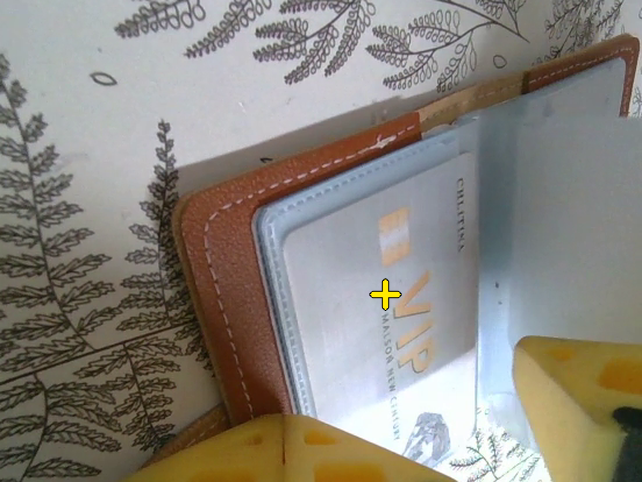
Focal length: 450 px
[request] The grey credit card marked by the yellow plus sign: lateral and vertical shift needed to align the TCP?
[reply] 2.2 cm to the right, 2.5 cm up
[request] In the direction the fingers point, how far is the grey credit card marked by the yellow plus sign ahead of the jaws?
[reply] 1.6 cm
